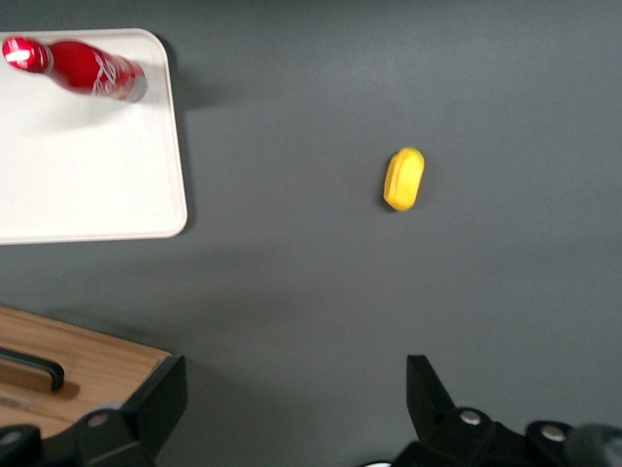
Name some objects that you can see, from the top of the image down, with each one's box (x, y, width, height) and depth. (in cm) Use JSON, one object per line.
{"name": "white tray", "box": [0, 29, 187, 215], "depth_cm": 50.2}
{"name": "red bottle", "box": [2, 36, 145, 66], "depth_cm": 35.2}
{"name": "yellow oblong object", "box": [384, 147, 41, 64], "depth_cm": 47.6}

